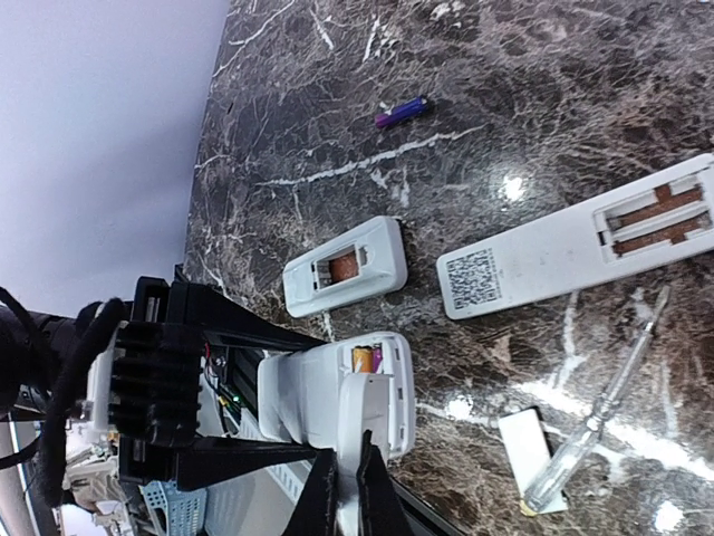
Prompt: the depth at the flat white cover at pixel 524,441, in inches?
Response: About 6.8 in

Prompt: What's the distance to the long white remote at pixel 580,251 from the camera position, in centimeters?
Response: About 14.1 cm

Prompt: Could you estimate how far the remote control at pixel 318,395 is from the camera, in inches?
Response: About 7.3 in

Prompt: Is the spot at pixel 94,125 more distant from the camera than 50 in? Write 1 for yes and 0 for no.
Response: 0

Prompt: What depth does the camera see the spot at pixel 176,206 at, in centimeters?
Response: About 64.6 cm

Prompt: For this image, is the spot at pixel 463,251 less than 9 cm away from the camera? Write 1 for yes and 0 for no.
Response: 0

